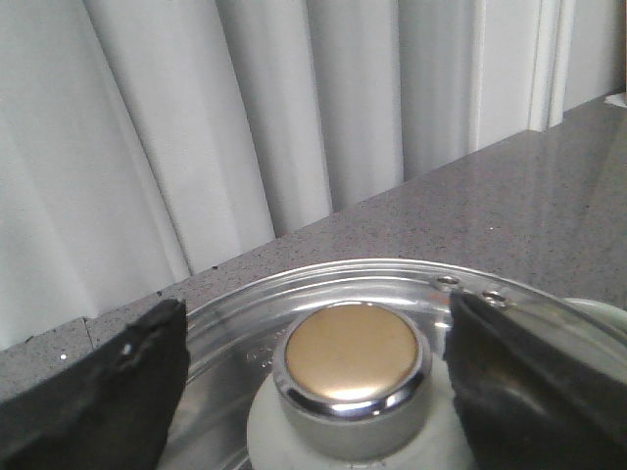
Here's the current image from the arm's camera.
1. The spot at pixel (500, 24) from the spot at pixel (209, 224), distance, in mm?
464
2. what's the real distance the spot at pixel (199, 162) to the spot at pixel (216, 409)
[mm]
298
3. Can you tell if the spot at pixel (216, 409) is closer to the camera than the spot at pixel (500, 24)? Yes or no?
yes
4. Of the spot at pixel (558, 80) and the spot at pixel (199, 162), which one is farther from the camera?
spot at pixel (558, 80)
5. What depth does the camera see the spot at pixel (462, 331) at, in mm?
99
